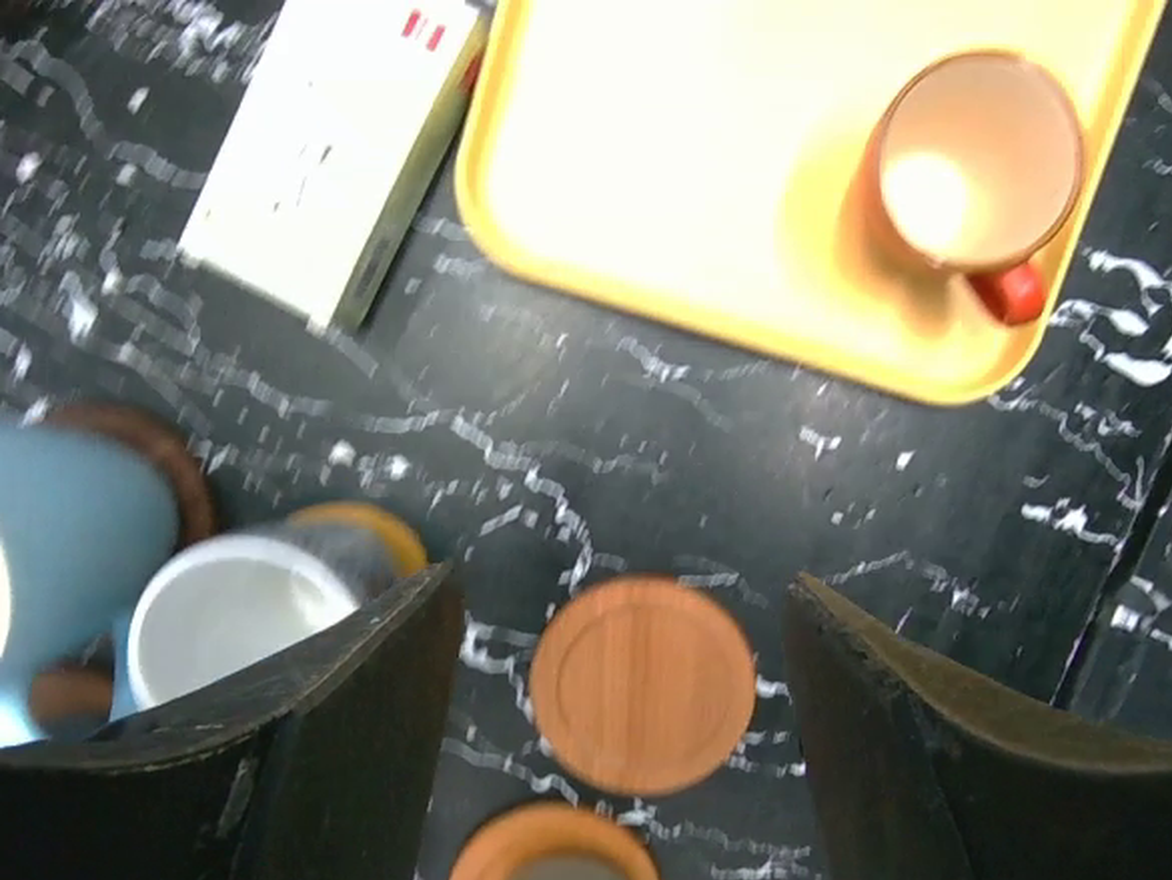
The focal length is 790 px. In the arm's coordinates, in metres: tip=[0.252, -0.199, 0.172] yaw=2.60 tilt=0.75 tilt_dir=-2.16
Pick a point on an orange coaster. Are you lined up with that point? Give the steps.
Orange coaster: pixel (644, 672)
Going straight down, the gripper lands at: (606, 483)
Error right in the picture ≈ 0.014 m
Error up in the picture ≈ -0.074 m
Picture right, in the arm's axes = (cos(yaw), sin(yaw)) = (cos(2.60), sin(2.60)) = (-0.857, 0.516)
Picture up, in the arm's axes = (-sin(yaw), cos(yaw)) = (-0.516, -0.857)
Move = error right * picture right + error up * picture up = 0.014 * (-0.857, 0.516) + (-0.074) * (-0.516, -0.857) = (0.026, 0.071) m
Goal = tip + move = (0.252, -0.199) + (0.026, 0.071) = (0.278, -0.128) m
Length of the move = sqrt(0.026^2 + 0.071^2) = 0.076 m
Lined up (within 0.02 m)? 0.076 >= 0.02, so no
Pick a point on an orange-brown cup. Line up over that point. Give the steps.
Orange-brown cup: pixel (972, 161)
Going straight down, the gripper lands at: (606, 483)
Error right in the picture ≈ 0.109 m
Error up in the picture ≈ 0.105 m
Picture right, in the arm's axes = (cos(yaw), sin(yaw)) = (cos(2.60), sin(2.60)) = (-0.857, 0.516)
Picture up, in the arm's axes = (-sin(yaw), cos(yaw)) = (-0.516, -0.857)
Move = error right * picture right + error up * picture up = 0.109 * (-0.857, 0.516) + 0.105 * (-0.516, -0.857) = (-0.148, -0.034) m
Goal = tip + move = (0.252, -0.199) + (-0.148, -0.034) = (0.104, -0.233) m
Length of the move = sqrt((-0.148)^2 + (-0.034)^2) = 0.152 m
Lined up already (within 0.02 m)? 0.152 >= 0.02, so no
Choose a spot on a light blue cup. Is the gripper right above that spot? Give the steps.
Light blue cup: pixel (87, 510)
Going straight down, the gripper lands at: (606, 483)
Error right in the picture ≈ -0.157 m
Error up in the picture ≈ 0.001 m
Picture right, in the arm's axes = (cos(yaw), sin(yaw)) = (cos(2.60), sin(2.60)) = (-0.857, 0.516)
Picture up, in the arm's axes = (-sin(yaw), cos(yaw)) = (-0.516, -0.857)
Move = error right * picture right + error up * picture up = -0.157 * (-0.857, 0.516) + 0.001 * (-0.516, -0.857) = (0.134, -0.082) m
Goal = tip + move = (0.252, -0.199) + (0.134, -0.082) = (0.386, -0.281) m
Length of the move = sqrt(0.134^2 + (-0.082)^2) = 0.157 m
Lined up (within 0.02 m)? 0.157 >= 0.02, so no
